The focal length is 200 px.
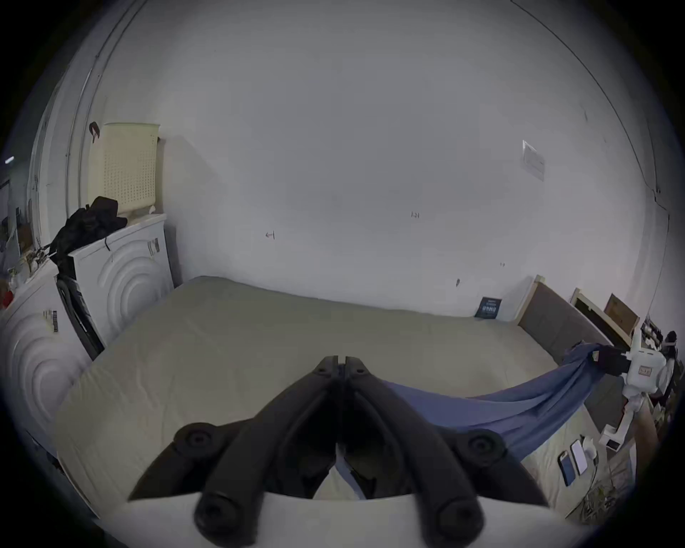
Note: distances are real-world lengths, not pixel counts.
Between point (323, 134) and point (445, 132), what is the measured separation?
21.07 inches

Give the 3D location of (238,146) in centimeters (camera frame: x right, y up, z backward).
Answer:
(-47.4, 58.3, -72.0)

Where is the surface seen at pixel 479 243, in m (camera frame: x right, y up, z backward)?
(0.702, 0.161, -0.882)

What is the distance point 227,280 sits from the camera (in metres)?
0.956

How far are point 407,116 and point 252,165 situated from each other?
2.326 feet

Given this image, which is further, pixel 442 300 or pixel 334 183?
pixel 442 300

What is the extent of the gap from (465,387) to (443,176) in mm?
859

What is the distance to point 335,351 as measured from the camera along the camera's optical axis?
26.17 inches

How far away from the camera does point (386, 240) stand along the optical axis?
893mm

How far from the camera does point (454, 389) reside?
1.809 feet

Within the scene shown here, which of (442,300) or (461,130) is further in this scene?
(442,300)

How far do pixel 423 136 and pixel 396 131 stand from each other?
0.403 feet

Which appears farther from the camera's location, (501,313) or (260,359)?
(501,313)

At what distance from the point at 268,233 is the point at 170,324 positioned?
0.586 metres

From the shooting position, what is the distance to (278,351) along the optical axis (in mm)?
611

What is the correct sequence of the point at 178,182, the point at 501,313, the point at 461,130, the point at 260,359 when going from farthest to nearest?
1. the point at 501,313
2. the point at 178,182
3. the point at 461,130
4. the point at 260,359

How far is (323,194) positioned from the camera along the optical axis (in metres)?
0.816

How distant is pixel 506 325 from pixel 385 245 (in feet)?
3.046

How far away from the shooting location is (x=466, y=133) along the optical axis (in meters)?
0.665

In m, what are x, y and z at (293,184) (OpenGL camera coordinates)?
(-0.213, 0.389, -0.799)

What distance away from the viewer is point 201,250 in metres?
0.933

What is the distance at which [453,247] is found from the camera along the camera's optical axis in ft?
2.938

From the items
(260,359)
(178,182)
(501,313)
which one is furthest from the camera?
(501,313)
